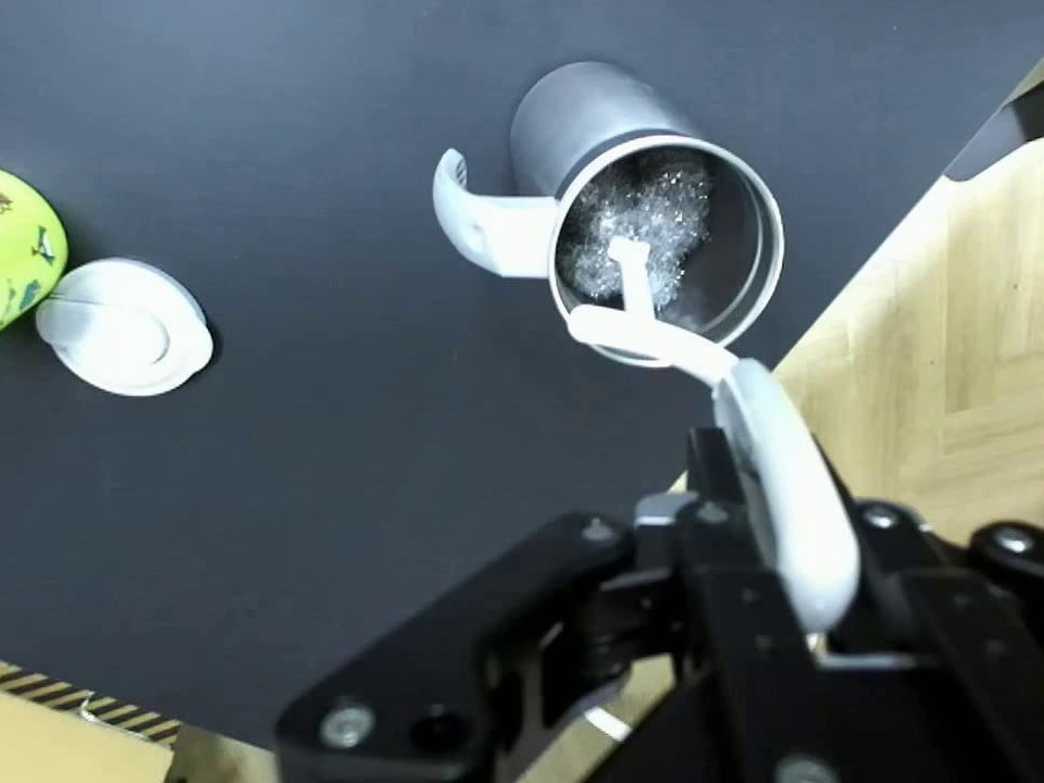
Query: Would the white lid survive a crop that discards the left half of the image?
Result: No
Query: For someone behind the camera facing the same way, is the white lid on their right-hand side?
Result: No
